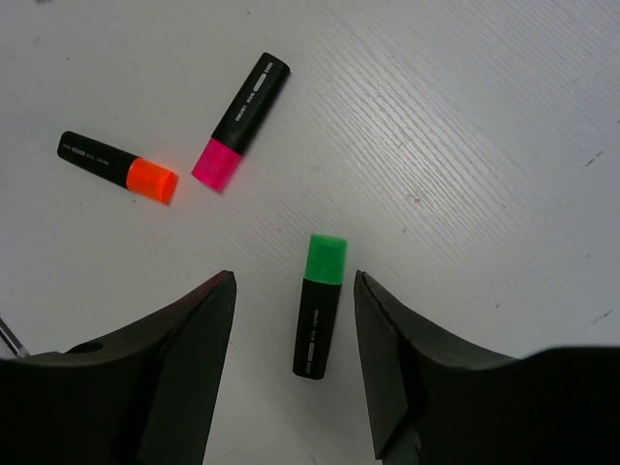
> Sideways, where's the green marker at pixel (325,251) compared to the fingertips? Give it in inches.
right by 0.7
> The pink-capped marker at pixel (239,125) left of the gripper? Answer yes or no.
yes
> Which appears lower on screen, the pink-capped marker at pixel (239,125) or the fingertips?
the fingertips
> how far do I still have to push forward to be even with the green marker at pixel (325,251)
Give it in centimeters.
8.1
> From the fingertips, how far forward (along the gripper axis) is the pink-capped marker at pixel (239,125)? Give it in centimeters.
15.6
